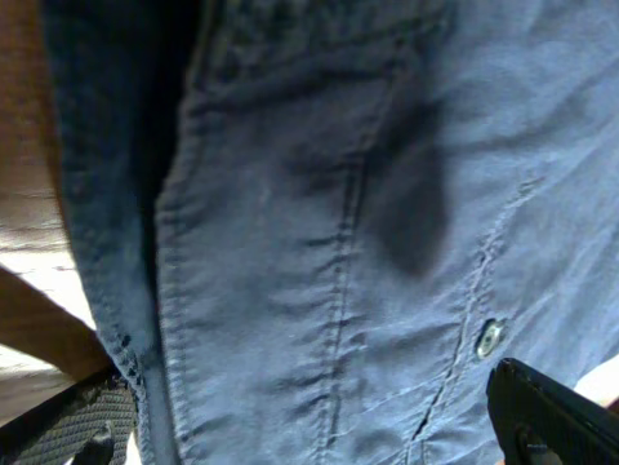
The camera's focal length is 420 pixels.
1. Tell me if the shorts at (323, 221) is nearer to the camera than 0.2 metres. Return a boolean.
true
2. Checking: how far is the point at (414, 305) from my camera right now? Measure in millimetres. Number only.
122
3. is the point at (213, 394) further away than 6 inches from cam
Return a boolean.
false
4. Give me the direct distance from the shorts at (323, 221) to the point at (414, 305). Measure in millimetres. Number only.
47
